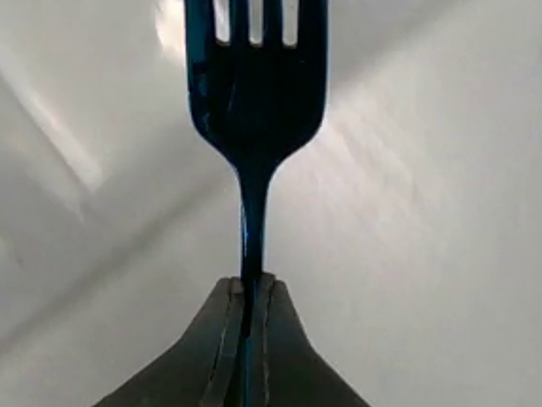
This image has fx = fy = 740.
What's the distance from my viewpoint to pixel column 400, row 248 in centimetres?
~31.1 cm.
What's the distance from my viewpoint to pixel column 404, row 305 in centimetres?
~31.1 cm.
What's the distance from my viewpoint to pixel column 8, row 343 in centimetres?
~30.9 cm.
What's the distance from my viewpoint to pixel column 46, row 141 in centimetres?
~30.4 cm.
What's the distance from my viewpoint to pixel column 12, row 173 in centimetres?
~23.6 cm.
